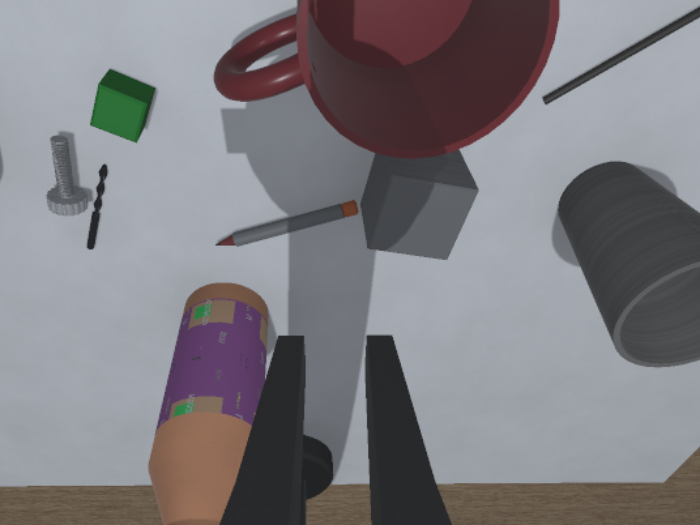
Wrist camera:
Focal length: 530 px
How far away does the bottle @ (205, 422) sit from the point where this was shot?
Its depth is about 25.3 cm.
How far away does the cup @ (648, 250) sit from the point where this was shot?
Its depth is about 23.5 cm.
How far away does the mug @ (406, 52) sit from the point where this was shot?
Its depth is about 24.8 cm.
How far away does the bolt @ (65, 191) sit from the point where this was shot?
Its depth is about 26.9 cm.
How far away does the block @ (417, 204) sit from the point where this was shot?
Its depth is about 25.4 cm.
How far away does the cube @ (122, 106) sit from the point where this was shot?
Its depth is about 23.5 cm.
